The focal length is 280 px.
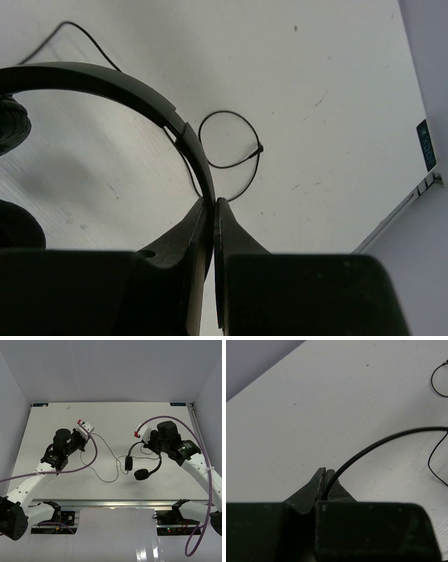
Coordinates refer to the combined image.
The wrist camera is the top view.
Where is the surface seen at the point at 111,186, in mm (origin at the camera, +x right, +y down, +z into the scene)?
(-130, 16, 315)

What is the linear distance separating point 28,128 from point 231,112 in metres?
0.250

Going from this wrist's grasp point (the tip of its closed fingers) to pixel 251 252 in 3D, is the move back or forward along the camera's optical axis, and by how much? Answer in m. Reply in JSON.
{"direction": "back", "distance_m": 0.074}

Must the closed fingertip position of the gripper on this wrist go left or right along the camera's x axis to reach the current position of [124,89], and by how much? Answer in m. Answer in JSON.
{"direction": "left", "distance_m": 0.034}

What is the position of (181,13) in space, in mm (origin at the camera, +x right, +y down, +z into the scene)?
(-51, -186, 319)

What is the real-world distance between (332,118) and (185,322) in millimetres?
429

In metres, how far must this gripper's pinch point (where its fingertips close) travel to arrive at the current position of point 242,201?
0.244

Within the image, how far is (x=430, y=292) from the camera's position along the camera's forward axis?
17.67 inches

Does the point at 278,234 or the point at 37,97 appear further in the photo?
the point at 278,234

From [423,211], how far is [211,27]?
0.571 meters

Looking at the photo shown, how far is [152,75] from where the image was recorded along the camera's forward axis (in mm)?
316

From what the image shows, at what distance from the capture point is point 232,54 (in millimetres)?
352

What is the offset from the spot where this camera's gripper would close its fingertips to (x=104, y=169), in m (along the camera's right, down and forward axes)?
(-0.129, -0.019, 0.160)

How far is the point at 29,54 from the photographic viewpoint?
0.266 metres

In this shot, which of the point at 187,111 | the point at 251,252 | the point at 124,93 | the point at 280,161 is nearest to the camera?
the point at 251,252

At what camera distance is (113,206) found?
319 millimetres

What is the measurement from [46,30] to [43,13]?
0.016m

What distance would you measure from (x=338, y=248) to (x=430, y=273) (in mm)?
162

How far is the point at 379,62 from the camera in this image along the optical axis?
461 millimetres

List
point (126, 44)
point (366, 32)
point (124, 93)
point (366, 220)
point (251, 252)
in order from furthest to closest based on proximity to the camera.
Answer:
point (366, 220)
point (366, 32)
point (126, 44)
point (124, 93)
point (251, 252)

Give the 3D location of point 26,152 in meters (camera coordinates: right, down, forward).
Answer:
(-0.201, -0.020, 0.277)

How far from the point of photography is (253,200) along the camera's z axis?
0.398 meters

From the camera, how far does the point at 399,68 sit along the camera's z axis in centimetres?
48.3

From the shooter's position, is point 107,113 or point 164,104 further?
point 107,113

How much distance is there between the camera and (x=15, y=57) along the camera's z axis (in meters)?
0.262

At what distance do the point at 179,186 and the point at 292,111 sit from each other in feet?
0.655

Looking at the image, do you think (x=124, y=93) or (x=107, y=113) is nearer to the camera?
(x=124, y=93)
